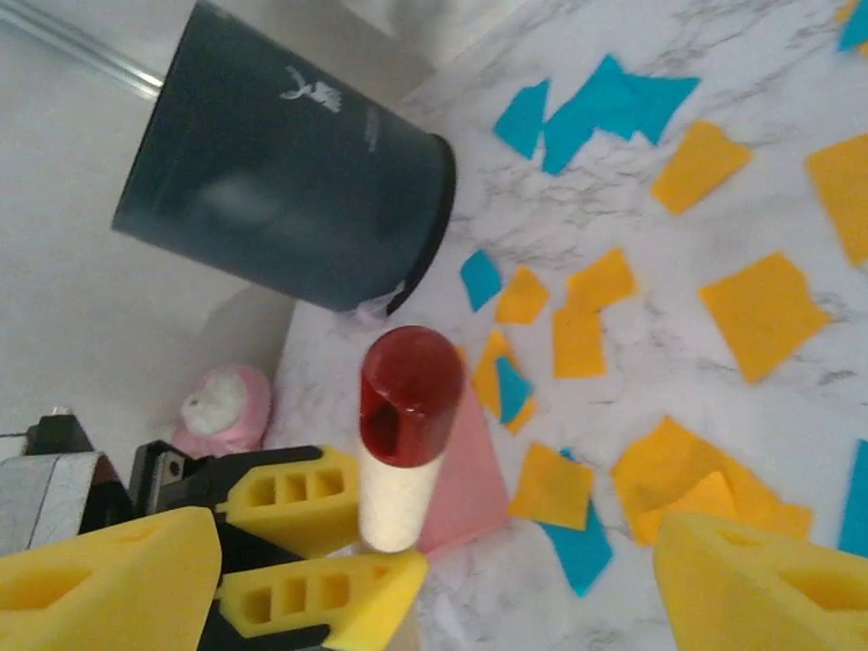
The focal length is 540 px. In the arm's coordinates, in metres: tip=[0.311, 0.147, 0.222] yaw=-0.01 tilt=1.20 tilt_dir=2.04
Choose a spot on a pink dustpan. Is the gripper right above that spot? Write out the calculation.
Pink dustpan: pixel (468, 495)
Spot straight below the gripper: (855, 599)
Offset right in the picture ≈ -0.218 m
Offset up in the picture ≈ 0.081 m
Picture right, in the arm's axes = (cos(yaw), sin(yaw)) = (cos(-0.01), sin(-0.01)) = (1.000, -0.010)
Picture up, in the arm's axes = (-sin(yaw), cos(yaw)) = (0.010, 1.000)
Move = offset right · picture right + offset up · picture up = -0.218 · (1.000, -0.010) + 0.081 · (0.010, 1.000) = (-0.217, 0.083) m
New position = tip + move = (0.311, 0.147) + (-0.217, 0.083) = (0.094, 0.230) m
Length of the move = √((-0.217)² + 0.083²) = 0.232 m
Lined up (within 0.02 m)? 0.232 ≥ 0.02, so no
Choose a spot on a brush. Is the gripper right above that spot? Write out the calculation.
Brush: pixel (410, 393)
Spot straight below the gripper: (855, 599)
Offset right in the picture ≈ -0.008 m
Offset up in the picture ≈ 0.029 m
Picture right, in the arm's axes = (cos(yaw), sin(yaw)) = (cos(-0.01), sin(-0.01)) = (1.000, -0.010)
Picture up, in the arm's axes = (-sin(yaw), cos(yaw)) = (0.010, 1.000)
Move = offset right · picture right + offset up · picture up = -0.008 · (1.000, -0.010) + 0.029 · (0.010, 1.000) = (-0.008, 0.029) m
New position = tip + move = (0.311, 0.147) + (-0.008, 0.029) = (0.303, 0.176) m
Length of the move = √((-0.008)² + 0.029²) = 0.030 m
Lined up (within 0.02 m)? 0.030 ≥ 0.02, so no
